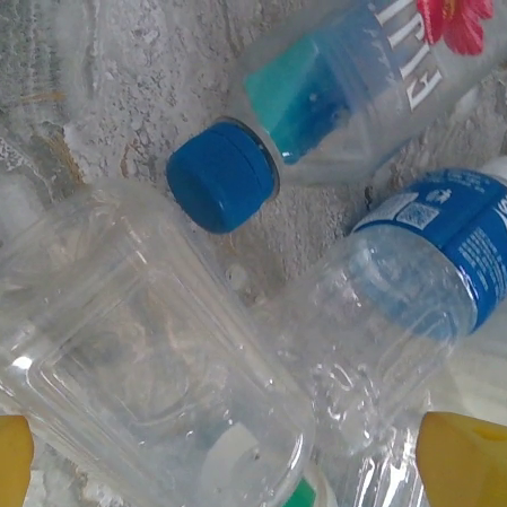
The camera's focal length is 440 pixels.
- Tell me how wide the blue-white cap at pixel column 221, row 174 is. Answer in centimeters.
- 3.1cm.
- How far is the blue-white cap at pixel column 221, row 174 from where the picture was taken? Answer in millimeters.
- 128mm.
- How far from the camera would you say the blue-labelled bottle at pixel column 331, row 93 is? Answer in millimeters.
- 132mm.
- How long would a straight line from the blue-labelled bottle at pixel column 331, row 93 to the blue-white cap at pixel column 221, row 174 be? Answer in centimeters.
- 4.2cm.
